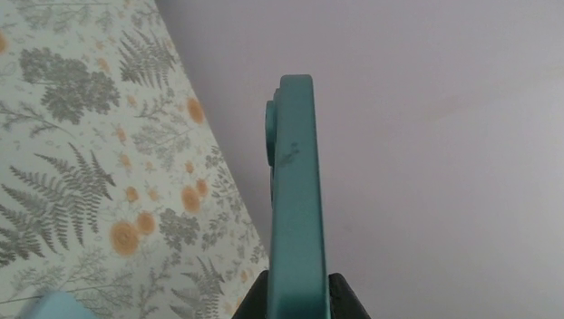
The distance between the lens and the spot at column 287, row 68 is 71.1cm.
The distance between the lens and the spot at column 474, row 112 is 65.2cm.
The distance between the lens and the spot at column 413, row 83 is 66.6cm.
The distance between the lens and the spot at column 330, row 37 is 67.9cm.
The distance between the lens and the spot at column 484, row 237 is 70.6cm.
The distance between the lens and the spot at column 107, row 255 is 42.6cm.
